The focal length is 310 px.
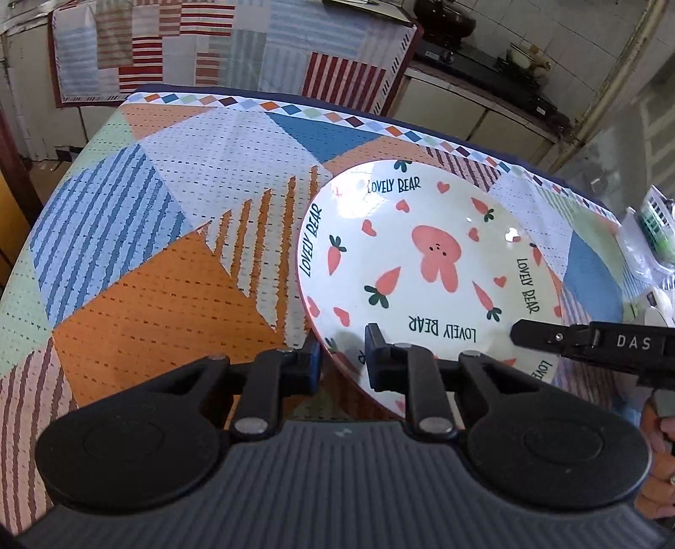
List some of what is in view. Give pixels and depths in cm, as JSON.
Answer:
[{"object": "cream plate", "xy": [422, 262], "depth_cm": 21.7}, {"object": "patchwork tablecloth", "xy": [148, 275], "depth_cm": 16.6}]

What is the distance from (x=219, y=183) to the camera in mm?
218

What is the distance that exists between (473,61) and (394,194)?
3.378 ft

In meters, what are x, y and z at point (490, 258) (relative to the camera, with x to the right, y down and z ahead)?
(0.120, -0.002, 0.236)

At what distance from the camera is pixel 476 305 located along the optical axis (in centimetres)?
20.9

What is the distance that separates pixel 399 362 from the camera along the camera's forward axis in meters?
0.106

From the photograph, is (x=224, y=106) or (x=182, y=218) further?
(x=224, y=106)

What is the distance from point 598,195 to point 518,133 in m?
0.454

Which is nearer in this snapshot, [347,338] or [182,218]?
[347,338]

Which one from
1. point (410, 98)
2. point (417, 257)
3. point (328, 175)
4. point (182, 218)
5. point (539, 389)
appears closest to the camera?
point (539, 389)

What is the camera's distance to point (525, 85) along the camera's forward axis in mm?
978

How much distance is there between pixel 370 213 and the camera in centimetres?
22.3

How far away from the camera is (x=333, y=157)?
0.876 feet

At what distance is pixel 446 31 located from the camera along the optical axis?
35.33 inches

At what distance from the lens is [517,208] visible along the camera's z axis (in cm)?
30.7

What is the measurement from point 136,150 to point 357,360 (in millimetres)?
242

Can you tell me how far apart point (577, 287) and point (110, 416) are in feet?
1.236

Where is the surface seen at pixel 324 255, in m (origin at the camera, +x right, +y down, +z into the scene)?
(-0.010, -0.004, 0.184)
